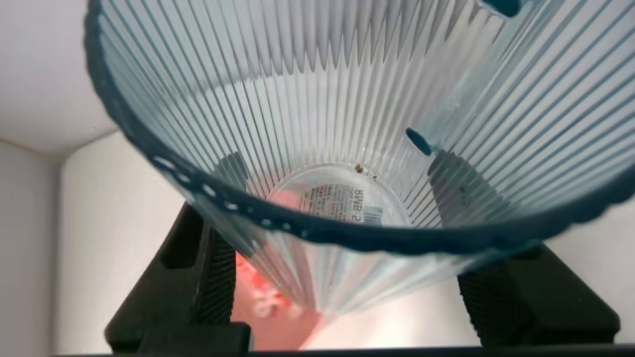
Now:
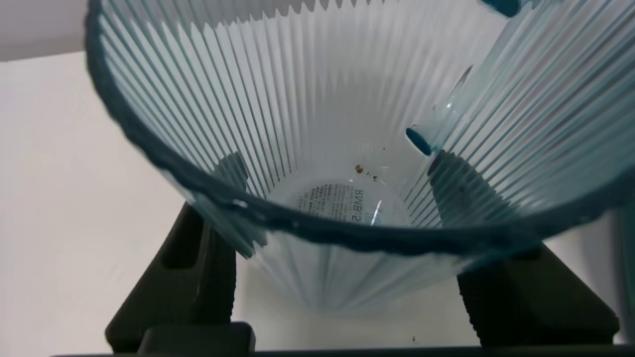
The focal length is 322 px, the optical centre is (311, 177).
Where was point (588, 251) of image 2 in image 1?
out of view
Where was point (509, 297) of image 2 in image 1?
on the gripper
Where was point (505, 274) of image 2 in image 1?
on the gripper
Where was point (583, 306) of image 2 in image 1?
on the gripper
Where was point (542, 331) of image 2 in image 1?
on the gripper
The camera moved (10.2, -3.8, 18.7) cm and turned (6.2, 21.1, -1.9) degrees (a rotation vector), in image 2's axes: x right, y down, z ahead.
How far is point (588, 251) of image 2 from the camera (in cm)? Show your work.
In image 1: out of view, so can't triangulate
Depth by eye ≈ 15.9 cm
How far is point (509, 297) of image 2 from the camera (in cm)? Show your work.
In image 1: it moves with the camera, so can't triangulate
Depth by eye ≈ 7.4 cm
